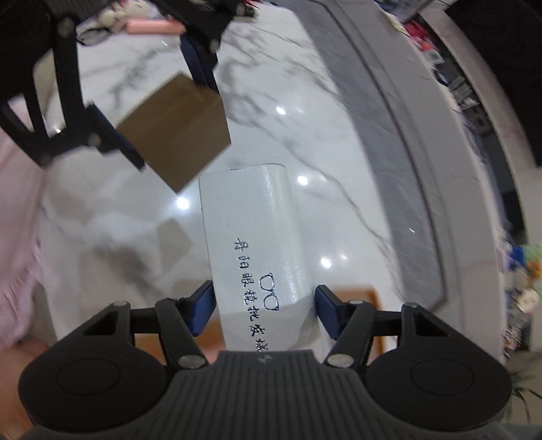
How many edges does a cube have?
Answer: 12 edges
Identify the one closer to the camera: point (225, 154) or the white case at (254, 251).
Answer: The white case at (254, 251).
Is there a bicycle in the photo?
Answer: No, there is no bicycle in the photo.
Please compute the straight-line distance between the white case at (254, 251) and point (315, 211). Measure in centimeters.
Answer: 30.0 centimetres.
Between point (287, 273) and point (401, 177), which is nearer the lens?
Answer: Point (287, 273).
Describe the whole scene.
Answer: A black gripper at the bottom holds a white, rounded rectangular object with dark markings on it. At the upper left, another dark gripper is near a flat brown square object. Behind them is a pale marble-patterned surface, with a blurry background on the right.
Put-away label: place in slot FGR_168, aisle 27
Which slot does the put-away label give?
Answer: FGR_168
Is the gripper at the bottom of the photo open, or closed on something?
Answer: Closed on something
